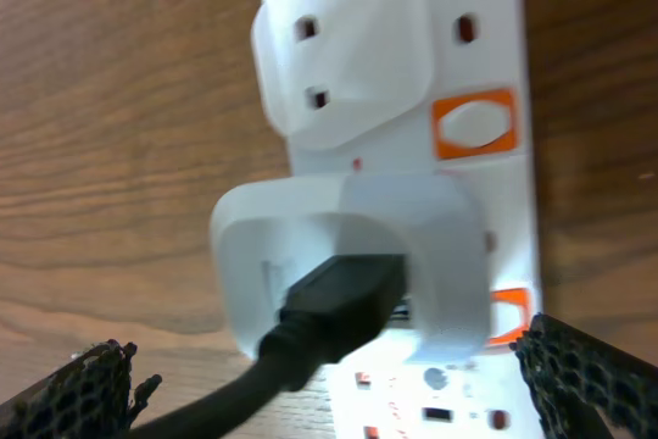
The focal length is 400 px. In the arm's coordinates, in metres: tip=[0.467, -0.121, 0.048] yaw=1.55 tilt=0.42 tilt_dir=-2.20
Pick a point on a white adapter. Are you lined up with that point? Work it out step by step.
White adapter: at (391, 74)
Going straight down, the gripper lands at: (365, 283)
Error right in the image ~ 0.012 m
Error up in the image ~ 0.069 m
Image right, in the arm's axes = (cos(yaw), sin(yaw)) = (cos(1.55), sin(1.55)) = (0.021, 1.000)
Image up, in the arm's axes = (-sin(yaw), cos(yaw)) = (-1.000, 0.021)
Move = error right * image right + error up * image up = 0.012 * (0.021, 1.000) + 0.069 * (-1.000, 0.021) = (-0.069, 0.013) m
Goal = tip + move = (0.467, -0.121) + (-0.069, 0.013) = (0.398, -0.108) m
Distance to move = sqrt((-0.069)**2 + 0.013**2) = 0.070 m
Lined up (within 0.02 m)? 0.070 >= 0.02, so no
